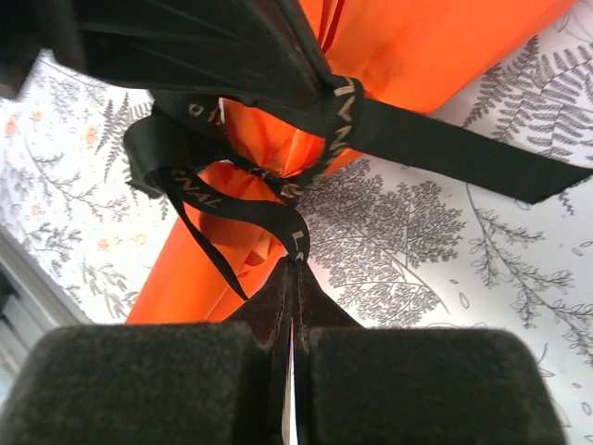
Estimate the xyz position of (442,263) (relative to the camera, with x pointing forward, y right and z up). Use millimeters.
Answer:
(203, 81, -24)

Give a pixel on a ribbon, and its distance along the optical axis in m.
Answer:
(337, 116), 0.135 m

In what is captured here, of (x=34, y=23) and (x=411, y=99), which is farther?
(x=411, y=99)

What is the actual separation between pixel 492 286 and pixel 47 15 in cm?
21.5

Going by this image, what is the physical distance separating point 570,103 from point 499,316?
0.115 m

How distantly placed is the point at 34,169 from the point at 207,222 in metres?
0.270

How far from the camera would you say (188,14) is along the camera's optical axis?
103mm

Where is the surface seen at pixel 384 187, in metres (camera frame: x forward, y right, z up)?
(0.217, 0.051, 0.020)

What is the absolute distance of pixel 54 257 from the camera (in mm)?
330

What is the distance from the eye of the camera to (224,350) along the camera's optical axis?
33mm

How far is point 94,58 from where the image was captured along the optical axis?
11.0 cm

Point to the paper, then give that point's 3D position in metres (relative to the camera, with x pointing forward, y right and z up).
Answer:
(417, 47), at (0.161, 0.053, 0.077)

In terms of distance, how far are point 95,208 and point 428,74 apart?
0.281 meters

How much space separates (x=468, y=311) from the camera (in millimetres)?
197

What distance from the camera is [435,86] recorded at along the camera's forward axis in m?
0.163

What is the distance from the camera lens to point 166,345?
33 mm

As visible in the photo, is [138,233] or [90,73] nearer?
[90,73]

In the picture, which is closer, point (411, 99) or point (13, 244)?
point (411, 99)

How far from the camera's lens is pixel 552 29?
0.187m
